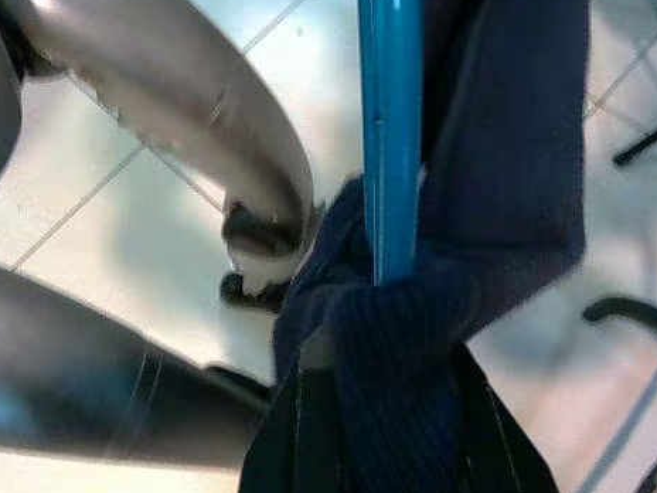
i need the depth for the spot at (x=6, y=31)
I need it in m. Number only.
0.315

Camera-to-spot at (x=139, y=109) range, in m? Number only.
0.370

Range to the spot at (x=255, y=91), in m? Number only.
0.431

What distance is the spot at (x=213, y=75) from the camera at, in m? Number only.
0.390

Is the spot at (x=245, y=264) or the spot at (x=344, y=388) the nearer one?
spot at (x=344, y=388)

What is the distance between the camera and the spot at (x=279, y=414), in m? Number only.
0.074

